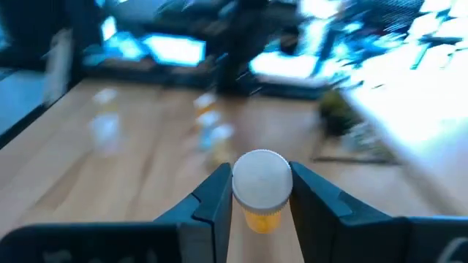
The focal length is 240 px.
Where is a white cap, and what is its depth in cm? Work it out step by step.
Position in the image: (262, 175)
Edges: (262, 150), (262, 214)
Size in the image = 214 - 150 = 64 px
Real size ~ 2.6 cm
Depth = focal length * real size / size in the image = 240 * 2.6 / 64 = 9.8 cm
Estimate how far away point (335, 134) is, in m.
0.508
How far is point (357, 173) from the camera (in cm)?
42.4
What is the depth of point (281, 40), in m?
0.404
